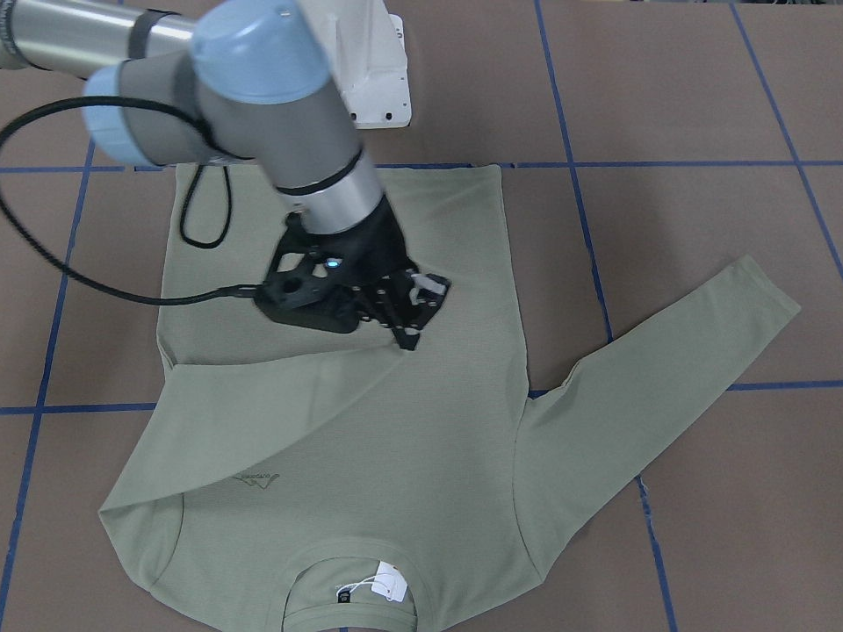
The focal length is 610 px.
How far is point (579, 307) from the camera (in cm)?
91.4
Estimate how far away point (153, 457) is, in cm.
77.7
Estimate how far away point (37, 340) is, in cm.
85.0
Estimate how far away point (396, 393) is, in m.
0.84
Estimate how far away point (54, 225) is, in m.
0.93
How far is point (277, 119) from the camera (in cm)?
37.5
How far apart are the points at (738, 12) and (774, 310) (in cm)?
66.5
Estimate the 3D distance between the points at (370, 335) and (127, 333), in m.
0.34
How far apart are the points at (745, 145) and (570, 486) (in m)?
0.71
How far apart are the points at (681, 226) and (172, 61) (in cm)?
84.9
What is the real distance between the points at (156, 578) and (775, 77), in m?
1.32
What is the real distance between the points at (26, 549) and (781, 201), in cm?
123.2
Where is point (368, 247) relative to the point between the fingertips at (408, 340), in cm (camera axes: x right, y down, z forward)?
-3.8, -7.5, -14.2
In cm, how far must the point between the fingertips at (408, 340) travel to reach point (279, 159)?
25.9
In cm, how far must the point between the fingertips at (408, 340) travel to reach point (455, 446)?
26.6
